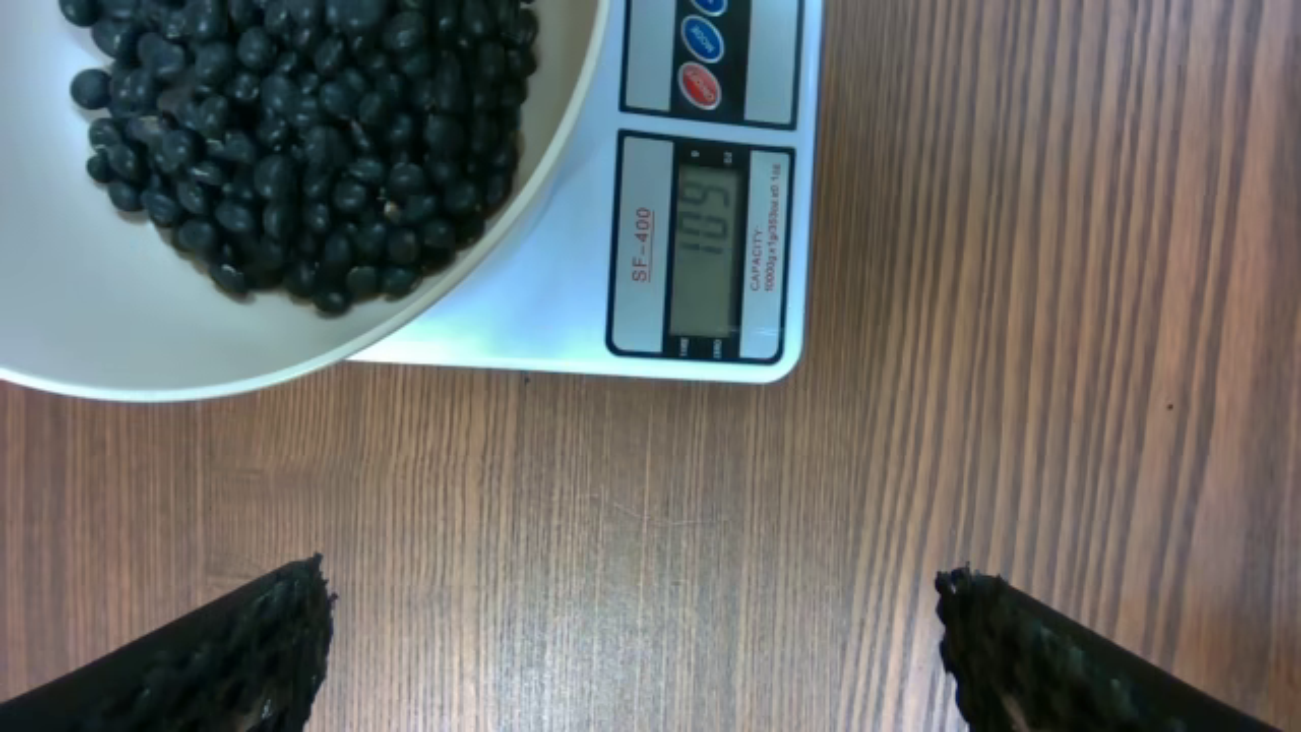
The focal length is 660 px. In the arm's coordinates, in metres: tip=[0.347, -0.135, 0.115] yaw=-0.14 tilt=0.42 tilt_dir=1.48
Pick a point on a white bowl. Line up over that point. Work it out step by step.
White bowl: at (125, 332)
Going straight down, the gripper lands at: (657, 456)
Gap right in the image ≈ -0.118 m
Gap up in the image ≈ 0.039 m
Image right, in the arm's axes = (cos(yaw), sin(yaw)) = (cos(-0.14), sin(-0.14)) = (0.990, -0.140)
Image up, in the arm's axes = (-sin(yaw), cos(yaw)) = (0.140, 0.990)
Move = gap right × image right + gap up × image up = -0.118 × (0.990, -0.140) + 0.039 × (0.140, 0.990) = (-0.111, 0.055) m
Target = tip + move = (0.347, -0.135) + (-0.111, 0.055) = (0.236, -0.080) m
Distance to move = √((-0.111)² + 0.055²) = 0.124 m
Lined up before the move (within 0.02 m)? 0.124 ≥ 0.02, so no
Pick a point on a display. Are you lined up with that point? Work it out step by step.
Display: at (702, 306)
Going straight down, the gripper lands at: (657, 456)
Gap right in the image ≈ 0.013 m
Gap up in the image ≈ 0.049 m
Image right, in the arm's axes = (cos(yaw), sin(yaw)) = (cos(-0.14), sin(-0.14)) = (0.990, -0.140)
Image up, in the arm's axes = (-sin(yaw), cos(yaw)) = (0.140, 0.990)
Move = gap right × image right + gap up × image up = 0.013 × (0.990, -0.140) + 0.049 × (0.140, 0.990) = (0.020, 0.047) m
Target = tip + move = (0.347, -0.135) + (0.020, 0.047) = (0.367, -0.088) m
Distance to move = √(0.020² + 0.047²) = 0.051 m
Lined up (within 0.02 m)? 0.051 ≥ 0.02, so no
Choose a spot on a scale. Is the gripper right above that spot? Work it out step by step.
Scale: at (647, 287)
Going straight down, the gripper lands at: (657, 456)
Gap right in the image ≈ -0.004 m
Gap up in the image ≈ 0.055 m
Image right, in the arm's axes = (cos(yaw), sin(yaw)) = (cos(-0.14), sin(-0.14)) = (0.990, -0.140)
Image up, in the arm's axes = (-sin(yaw), cos(yaw)) = (0.140, 0.990)
Move = gap right × image right + gap up × image up = -0.004 × (0.990, -0.140) + 0.055 × (0.140, 0.990) = (0.004, 0.055) m
Target = tip + move = (0.347, -0.135) + (0.004, 0.055) = (0.351, -0.080) m
Distance to move = √(0.004² + 0.055²) = 0.055 m
Lined up (within 0.02 m)? 0.055 ≥ 0.02, so no
